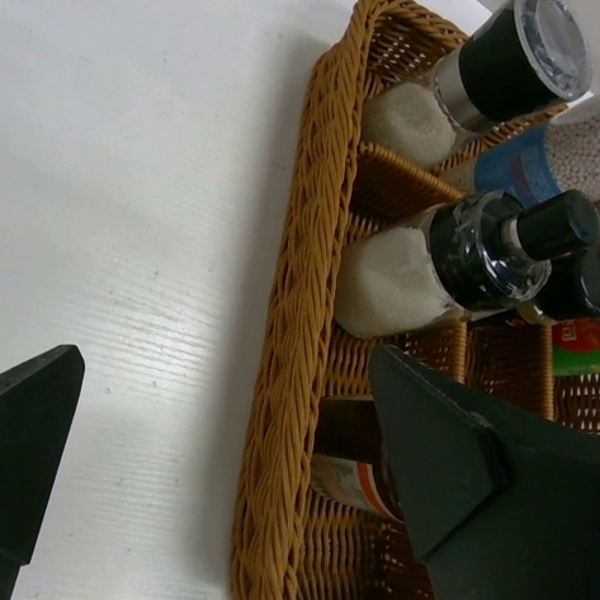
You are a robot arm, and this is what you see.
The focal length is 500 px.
1. The wicker tray at pixel 393,41: nearer than 10 cm to the end effector's fingertips?
Nope.
2. Which way to the jar at pixel 594,149 from the tool tip, left or right?
Right.
3. If the gripper moves 29 cm in the direction it points, is it still short of the jar at pixel 594,149, or not?
Nope.
